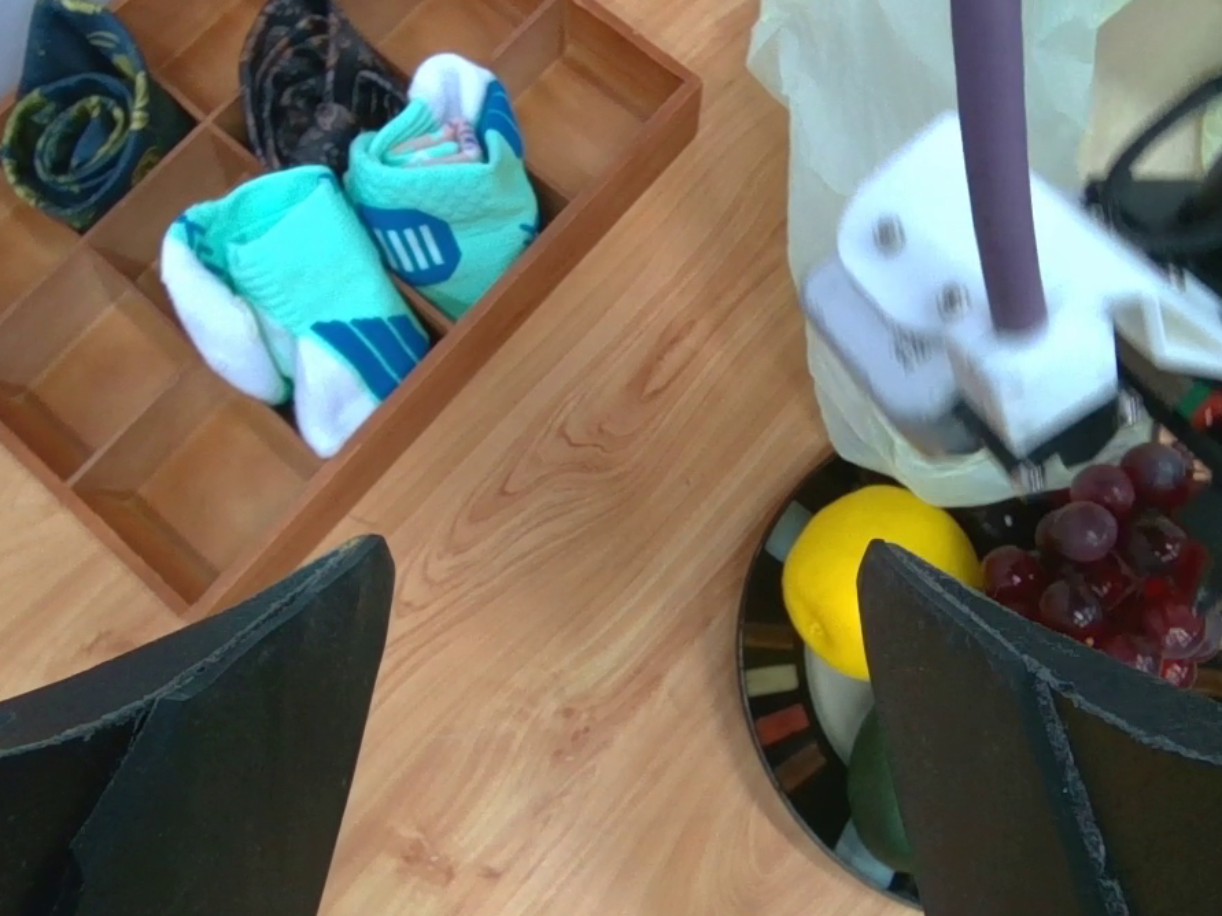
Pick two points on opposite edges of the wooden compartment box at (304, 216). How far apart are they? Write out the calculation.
True size: about 21.7 cm
Edge pixels: (150, 68), (469, 376)
Apparent size = sqrt((469 - 150)^2 + (376 - 68)^2) = 443 px
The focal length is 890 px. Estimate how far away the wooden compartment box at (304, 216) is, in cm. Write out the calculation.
Depth = focal length * true size / apparent size = 890 * 21.7 / 443 = 43.6 cm
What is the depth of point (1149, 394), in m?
0.183
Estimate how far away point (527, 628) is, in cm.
42.4
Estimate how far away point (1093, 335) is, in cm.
15.4
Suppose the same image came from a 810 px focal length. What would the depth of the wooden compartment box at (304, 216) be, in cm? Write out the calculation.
Depth = focal length * true size / apparent size = 810 * 21.7 / 443 = 39.7 cm
